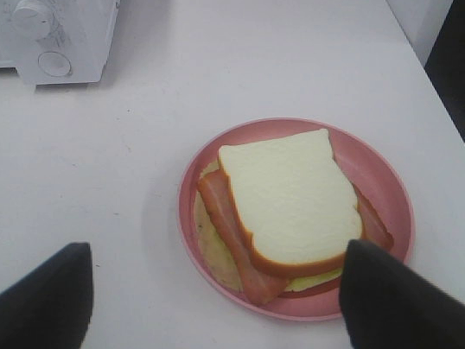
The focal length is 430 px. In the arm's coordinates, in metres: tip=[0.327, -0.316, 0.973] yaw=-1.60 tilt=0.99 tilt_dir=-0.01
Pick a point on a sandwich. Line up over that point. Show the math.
Sandwich: at (291, 207)
Going straight down, the gripper lands: below the picture
Error right in the picture ≈ 0.061 m
Error up in the picture ≈ 0.132 m
Picture right, in the arm's axes = (cos(yaw), sin(yaw)) = (cos(-1.60), sin(-1.60)) = (-0.029, -1.000)
Picture up, in the arm's axes = (-sin(yaw), cos(yaw)) = (1.000, -0.029)
Move = error right × picture right + error up × picture up = 0.061 × (-0.029, -1.000) + 0.132 × (1.000, -0.029) = (0.130, -0.065) m
Target = tip + move = (0.327, -0.316) + (0.130, -0.065) = (0.457, -0.381) m
Length of the move = √(0.130² + (-0.065)²) = 0.145 m
Already lined up (within 0.02 m)? 0.145 ≥ 0.02, so no
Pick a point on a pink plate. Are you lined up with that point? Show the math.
Pink plate: at (385, 182)
Going straight down, the gripper lands: below the picture
Error right in the picture ≈ 0.157 m
Error up in the picture ≈ 0.175 m
Picture right, in the arm's axes = (cos(yaw), sin(yaw)) = (cos(-1.60), sin(-1.60)) = (-0.029, -1.000)
Picture up, in the arm's axes = (-sin(yaw), cos(yaw)) = (1.000, -0.029)
Move = error right × picture right + error up × picture up = 0.157 × (-0.029, -1.000) + 0.175 × (1.000, -0.029) = (0.170, -0.162) m
Target = tip + move = (0.327, -0.316) + (0.170, -0.162) = (0.497, -0.478) m
Length of the move = √(0.170² + (-0.162)²) = 0.235 m
Lined up (within 0.02 m)? 0.235 ≥ 0.02, so no
